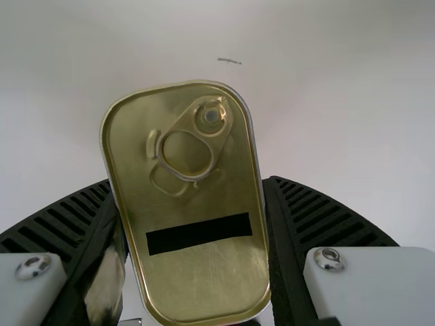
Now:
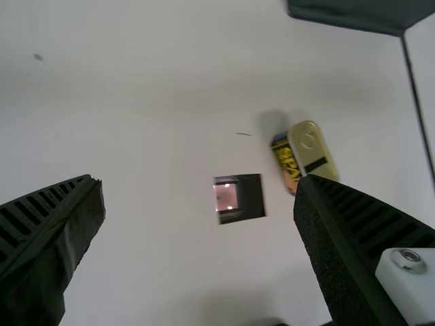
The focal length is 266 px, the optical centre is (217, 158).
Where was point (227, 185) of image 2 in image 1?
hidden
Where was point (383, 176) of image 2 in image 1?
out of view
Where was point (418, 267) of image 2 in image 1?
on the gripper
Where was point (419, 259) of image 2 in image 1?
on the gripper
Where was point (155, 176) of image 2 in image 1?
[81, 117]
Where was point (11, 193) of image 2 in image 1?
out of view
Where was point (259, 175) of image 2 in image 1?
hidden
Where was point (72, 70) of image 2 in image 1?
out of view
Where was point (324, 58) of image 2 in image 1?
out of view
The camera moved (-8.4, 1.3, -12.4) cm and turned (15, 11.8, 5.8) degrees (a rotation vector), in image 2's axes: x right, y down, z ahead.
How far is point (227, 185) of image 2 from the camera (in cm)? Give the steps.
Same point in image 1: hidden, so can't triangulate
Depth by eye ~ 35.1 cm
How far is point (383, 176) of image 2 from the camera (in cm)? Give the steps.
Same point in image 1: out of view, so can't triangulate
Depth by eye ~ 46.4 cm
